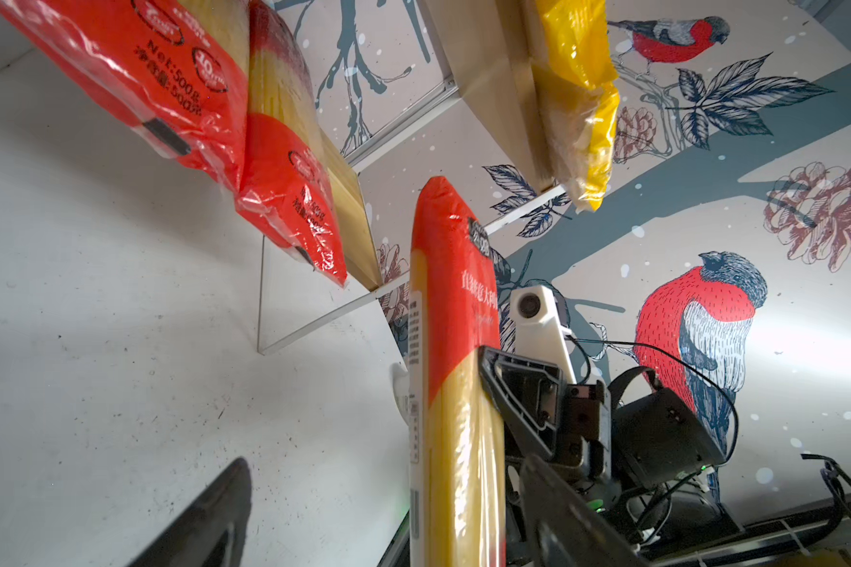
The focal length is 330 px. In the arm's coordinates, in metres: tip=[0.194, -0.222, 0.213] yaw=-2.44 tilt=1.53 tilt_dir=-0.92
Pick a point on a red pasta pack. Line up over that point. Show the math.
Red pasta pack: at (155, 59)
Going straight down, the gripper lands: below the image
Offset right in the image ≈ -0.131 m
Offset up in the image ≈ 0.100 m
Image right, in the arm's axes = (cos(yaw), sin(yaw)) = (cos(-2.44), sin(-2.44)) = (-0.764, -0.645)
Image up, in the arm's axes = (-sin(yaw), cos(yaw)) = (0.645, -0.764)
Move = offset right × image right + offset up × image up = -0.131 × (-0.764, -0.645) + 0.100 × (0.645, -0.764) = (0.165, 0.008) m
New position = tip + move = (0.194, -0.222) + (0.165, 0.008) = (0.359, -0.214) m
Distance to move = √(0.165² + 0.008²) = 0.165 m
Lined up already (within 0.02 m)? 0.165 ≥ 0.02, so no
